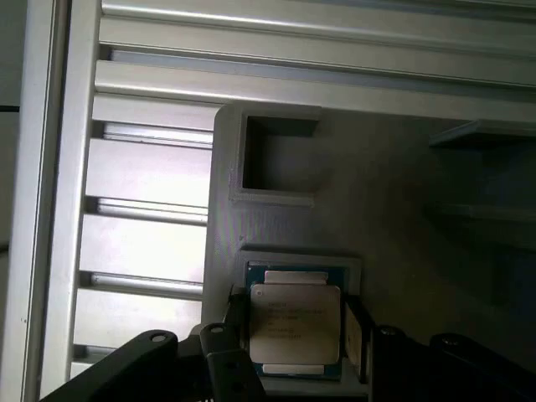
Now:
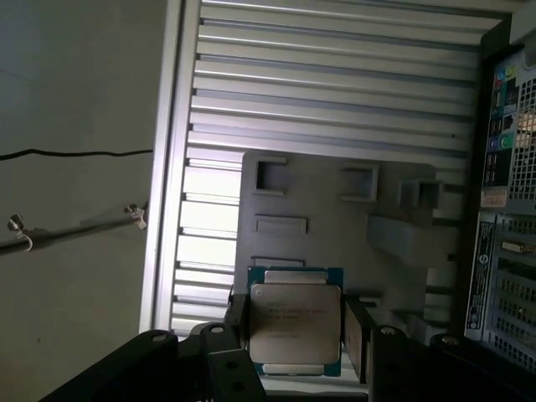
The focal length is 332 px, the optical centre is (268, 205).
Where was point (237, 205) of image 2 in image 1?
[201, 222]
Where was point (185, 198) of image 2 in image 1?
[91, 208]
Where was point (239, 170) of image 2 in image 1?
[204, 145]
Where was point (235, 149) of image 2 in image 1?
[196, 101]
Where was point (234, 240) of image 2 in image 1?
[196, 297]
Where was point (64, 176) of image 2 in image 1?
hidden
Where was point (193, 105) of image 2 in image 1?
[104, 6]
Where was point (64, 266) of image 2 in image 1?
hidden
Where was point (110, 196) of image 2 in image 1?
hidden
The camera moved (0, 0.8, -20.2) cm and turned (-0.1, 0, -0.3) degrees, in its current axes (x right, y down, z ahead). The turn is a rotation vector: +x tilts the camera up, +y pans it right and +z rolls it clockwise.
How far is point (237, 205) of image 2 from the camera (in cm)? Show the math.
Same point in image 1: (201, 222)
Lens distortion: small
Without the rotation = (201, 222) rotated by (0.1, 0, 0.3) degrees = (201, 221)
Shift in x = 201 - 237 = -36 px
Pixels from centre = 201 - 268 = -67 px
Depth = (focal length × move right - pixels from centre × move ahead) / shift = (332 × 0 - (-67) × (-20.2)) / (-36) = (0 - 1353.4) / (-36) = -1353.4 / (-36) = 37.6 cm
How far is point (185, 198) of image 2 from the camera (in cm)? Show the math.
Same point in image 1: (91, 208)
Lens distortion: small
Without the rotation = (91, 208) rotated by (0.1, 0, 0.3) degrees = (91, 206)
Shift in x = 91 - 185 = -94 px
Pixels from centre = 91 - 268 = -177 px
Depth = (focal length × move right - pixels from centre × move ahead) / shift = (332 × 0 - (-177) × (-20.2)) / (-94) = (0 - 3575.4) / (-94) = -3575.4 / (-94) = 38.0 cm
